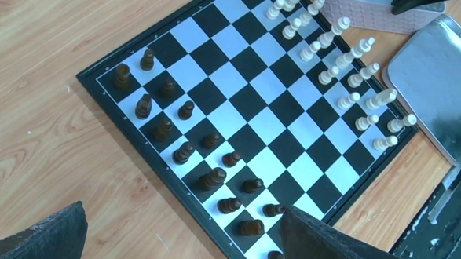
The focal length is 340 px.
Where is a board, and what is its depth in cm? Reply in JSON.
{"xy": [234, 66], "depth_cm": 41.0}
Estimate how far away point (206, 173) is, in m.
0.38
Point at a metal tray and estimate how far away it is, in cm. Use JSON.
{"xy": [451, 82], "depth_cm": 50.7}
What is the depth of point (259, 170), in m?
0.39
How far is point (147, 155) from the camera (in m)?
0.37
